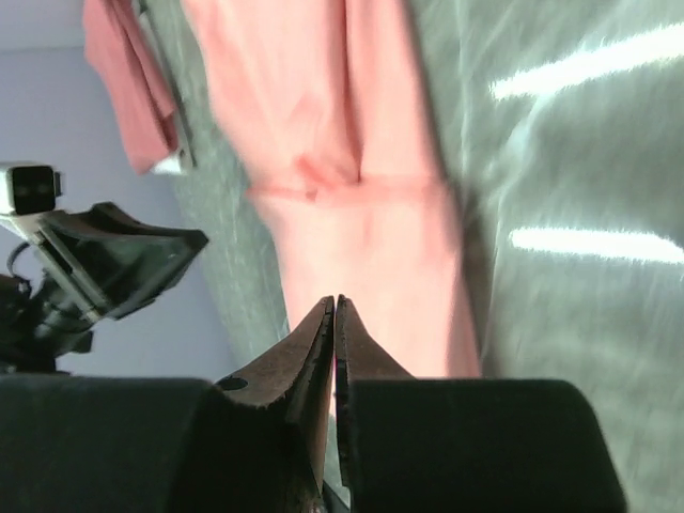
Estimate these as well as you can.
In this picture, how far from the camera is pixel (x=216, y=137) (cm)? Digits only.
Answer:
44.9
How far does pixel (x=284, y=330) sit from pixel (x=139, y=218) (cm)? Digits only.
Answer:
47.0
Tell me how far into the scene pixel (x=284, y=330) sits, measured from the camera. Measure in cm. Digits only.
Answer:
49.4
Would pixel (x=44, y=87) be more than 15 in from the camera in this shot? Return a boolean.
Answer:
True
